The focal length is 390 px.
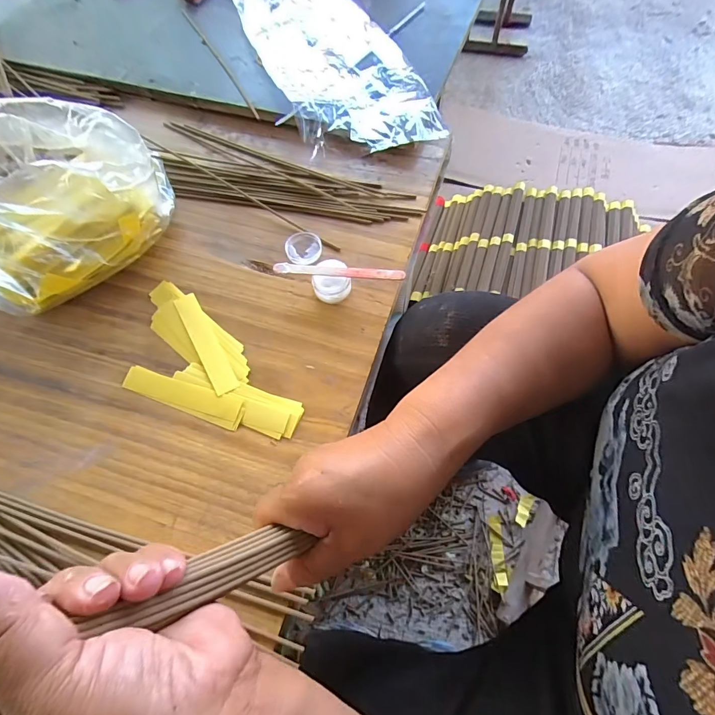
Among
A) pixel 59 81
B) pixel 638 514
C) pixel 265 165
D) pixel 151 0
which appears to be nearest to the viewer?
pixel 638 514

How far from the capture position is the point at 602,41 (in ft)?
4.059

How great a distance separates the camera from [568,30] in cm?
126.9

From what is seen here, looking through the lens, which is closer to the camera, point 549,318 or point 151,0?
point 549,318

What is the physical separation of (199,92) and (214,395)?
427 millimetres

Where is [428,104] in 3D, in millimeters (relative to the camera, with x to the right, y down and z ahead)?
(85, -302, 461)

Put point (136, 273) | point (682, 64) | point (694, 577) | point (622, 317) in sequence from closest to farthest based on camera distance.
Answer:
point (694, 577) < point (622, 317) < point (136, 273) < point (682, 64)

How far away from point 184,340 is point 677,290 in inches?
14.52

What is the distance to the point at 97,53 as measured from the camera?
0.557 m

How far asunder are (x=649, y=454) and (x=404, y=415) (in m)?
0.127

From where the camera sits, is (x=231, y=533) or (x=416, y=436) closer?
(x=416, y=436)

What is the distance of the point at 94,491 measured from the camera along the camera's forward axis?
0.310m

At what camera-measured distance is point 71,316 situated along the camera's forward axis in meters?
0.385

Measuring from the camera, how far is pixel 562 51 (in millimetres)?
1222

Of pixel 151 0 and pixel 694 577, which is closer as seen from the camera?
pixel 694 577

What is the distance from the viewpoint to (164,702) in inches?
5.20

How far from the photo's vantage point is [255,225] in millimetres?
426

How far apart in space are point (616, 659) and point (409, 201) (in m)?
0.405

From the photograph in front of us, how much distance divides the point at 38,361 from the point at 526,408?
42.2 centimetres

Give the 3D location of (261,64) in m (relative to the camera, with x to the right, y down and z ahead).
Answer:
(-0.128, -0.390, 0.516)

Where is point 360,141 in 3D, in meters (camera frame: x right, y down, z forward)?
(0.004, -0.247, 0.443)

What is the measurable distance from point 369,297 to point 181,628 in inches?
11.40

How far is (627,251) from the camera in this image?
259 mm
